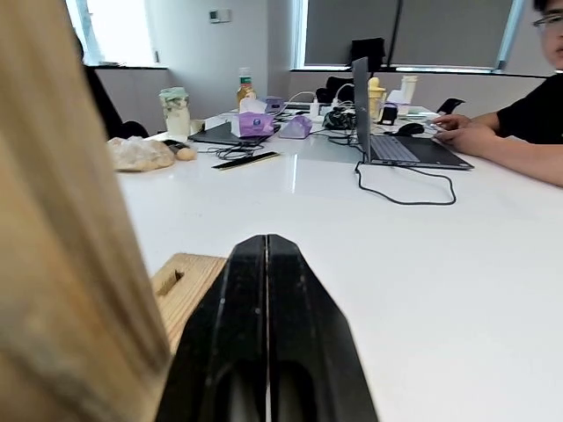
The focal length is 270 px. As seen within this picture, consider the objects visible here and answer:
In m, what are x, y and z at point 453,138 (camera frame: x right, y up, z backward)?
(0.522, 0.256, -0.779)

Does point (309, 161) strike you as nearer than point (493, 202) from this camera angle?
No

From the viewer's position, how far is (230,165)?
25.65 inches

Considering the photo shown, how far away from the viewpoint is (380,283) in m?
0.300

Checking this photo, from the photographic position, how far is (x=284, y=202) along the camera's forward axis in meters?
0.481

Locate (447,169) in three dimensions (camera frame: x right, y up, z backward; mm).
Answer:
(422, 139, -651)

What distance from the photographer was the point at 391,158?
0.695 m

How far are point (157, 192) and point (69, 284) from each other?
47.7cm

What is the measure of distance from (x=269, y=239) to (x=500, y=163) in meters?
0.832

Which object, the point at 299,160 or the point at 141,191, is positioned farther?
the point at 299,160

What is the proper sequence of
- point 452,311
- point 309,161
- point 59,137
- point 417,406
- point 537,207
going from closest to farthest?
point 59,137 → point 417,406 → point 452,311 → point 537,207 → point 309,161

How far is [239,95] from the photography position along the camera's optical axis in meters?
0.940

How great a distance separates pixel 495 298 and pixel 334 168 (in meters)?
0.438

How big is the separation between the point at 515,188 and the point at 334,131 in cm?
62.6

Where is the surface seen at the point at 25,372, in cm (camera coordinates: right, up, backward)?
(-6.0, -3.5, -6.3)

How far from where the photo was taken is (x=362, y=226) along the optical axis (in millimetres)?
409

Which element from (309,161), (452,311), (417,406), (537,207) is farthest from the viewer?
(309,161)

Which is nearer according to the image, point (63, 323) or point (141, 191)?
point (63, 323)

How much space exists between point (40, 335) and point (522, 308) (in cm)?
37.8

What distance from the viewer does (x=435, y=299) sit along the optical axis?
0.281 metres

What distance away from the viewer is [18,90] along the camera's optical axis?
4.9cm

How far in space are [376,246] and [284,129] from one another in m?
0.684

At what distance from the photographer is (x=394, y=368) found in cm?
21.4
